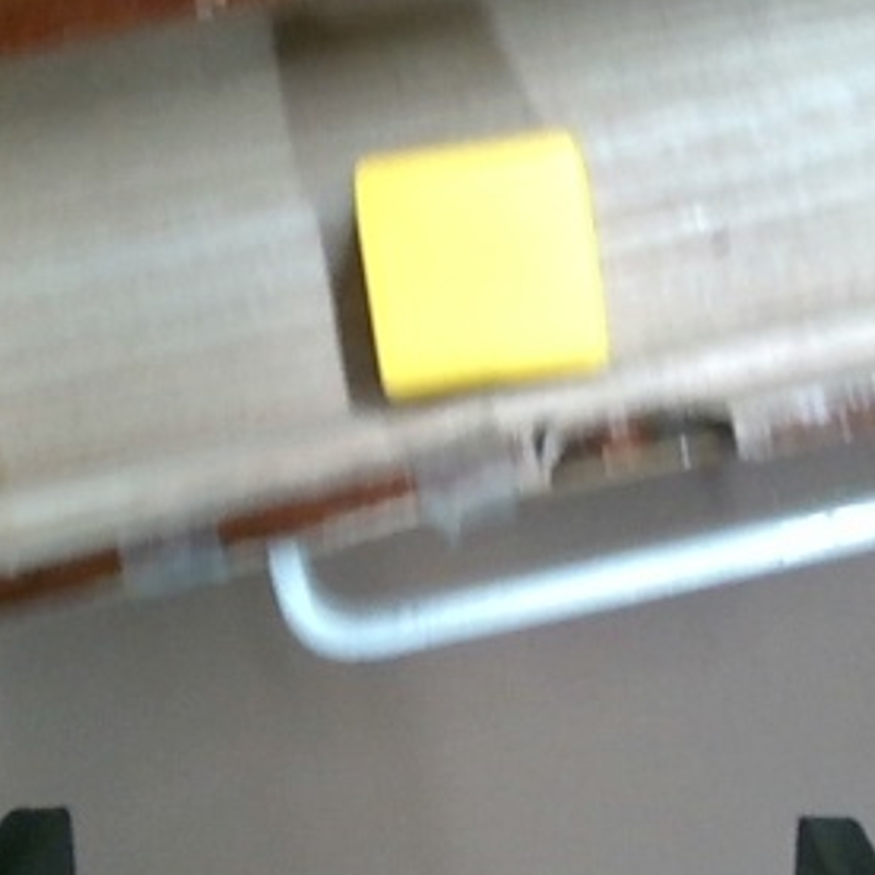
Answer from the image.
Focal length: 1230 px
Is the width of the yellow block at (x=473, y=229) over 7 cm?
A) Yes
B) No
B
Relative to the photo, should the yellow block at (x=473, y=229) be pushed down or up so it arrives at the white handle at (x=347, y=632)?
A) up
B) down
B
